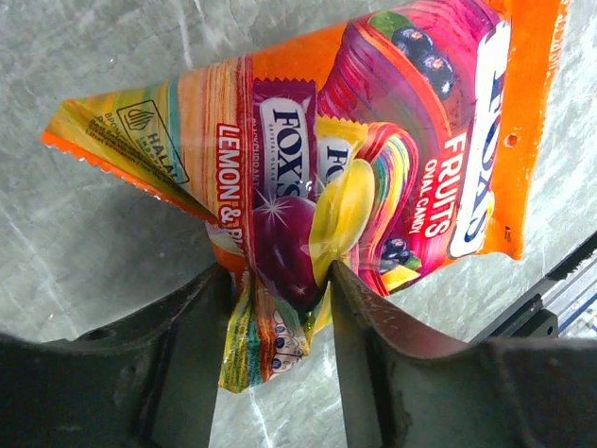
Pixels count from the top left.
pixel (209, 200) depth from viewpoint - 10.4 centimeters
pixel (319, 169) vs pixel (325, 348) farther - pixel (325, 348)
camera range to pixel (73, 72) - 10.4 centimeters
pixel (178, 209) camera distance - 13.4 centimeters
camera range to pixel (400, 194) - 12.6 centimeters
